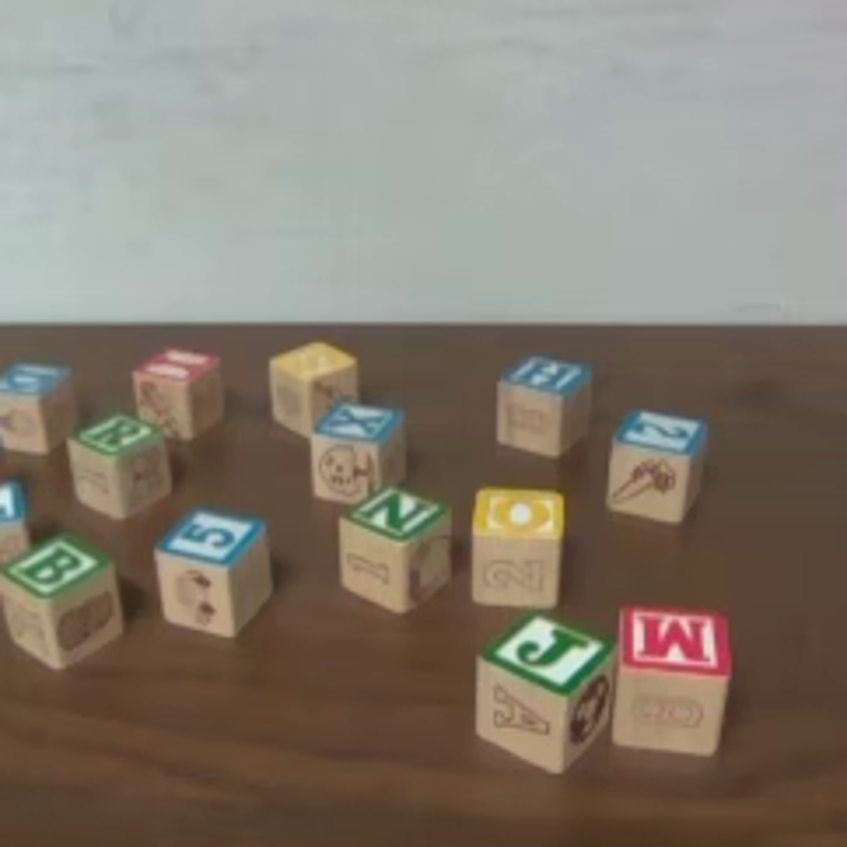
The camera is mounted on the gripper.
the small wooden cube at [544, 666] width - 4.1 centimeters
depth of the yellow block at [523, 512] - 39.4 centimeters
